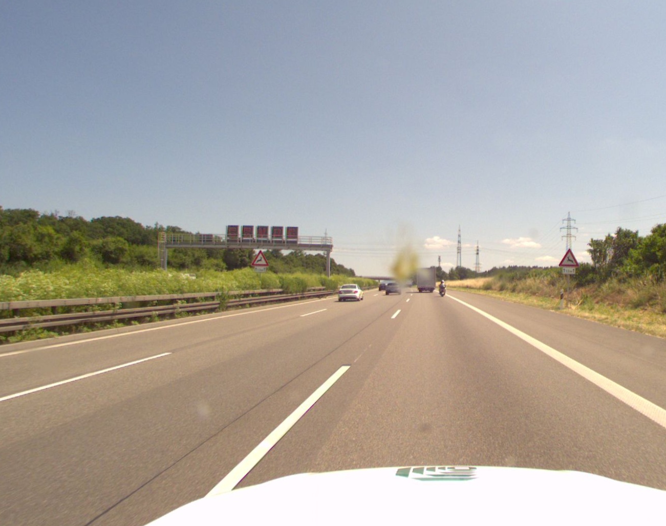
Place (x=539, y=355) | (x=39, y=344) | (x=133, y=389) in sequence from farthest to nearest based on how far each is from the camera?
(x=39, y=344) > (x=539, y=355) > (x=133, y=389)

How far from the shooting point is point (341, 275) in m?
70.0

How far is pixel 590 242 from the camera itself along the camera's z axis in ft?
105

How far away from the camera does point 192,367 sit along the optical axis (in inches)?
390

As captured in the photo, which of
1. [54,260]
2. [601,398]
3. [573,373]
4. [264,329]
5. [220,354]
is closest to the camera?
[601,398]

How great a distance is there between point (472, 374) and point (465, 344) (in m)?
3.66

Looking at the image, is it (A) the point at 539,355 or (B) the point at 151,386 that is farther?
(A) the point at 539,355

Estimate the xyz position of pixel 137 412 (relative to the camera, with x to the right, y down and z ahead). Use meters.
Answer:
(-2.28, 1.80, 6.58)

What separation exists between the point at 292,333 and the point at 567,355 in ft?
28.1

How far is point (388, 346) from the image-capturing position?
37.6 feet

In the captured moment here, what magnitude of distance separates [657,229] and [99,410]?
27985 millimetres

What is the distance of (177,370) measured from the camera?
970cm

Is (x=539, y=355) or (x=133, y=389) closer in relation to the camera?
(x=133, y=389)

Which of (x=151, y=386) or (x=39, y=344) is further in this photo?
(x=39, y=344)

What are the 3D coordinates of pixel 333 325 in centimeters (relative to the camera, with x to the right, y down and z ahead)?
(15, 222, 1816)

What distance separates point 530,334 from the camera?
12.9 meters

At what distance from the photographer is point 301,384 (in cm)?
758

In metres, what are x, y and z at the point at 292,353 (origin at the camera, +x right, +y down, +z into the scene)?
(-0.77, 1.94, 11.04)

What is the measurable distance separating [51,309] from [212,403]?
38.0 feet

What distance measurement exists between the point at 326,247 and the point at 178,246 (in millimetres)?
18403

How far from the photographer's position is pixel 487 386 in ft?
21.8

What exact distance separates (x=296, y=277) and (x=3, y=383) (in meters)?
33.4

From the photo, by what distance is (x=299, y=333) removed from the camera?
15.5 m
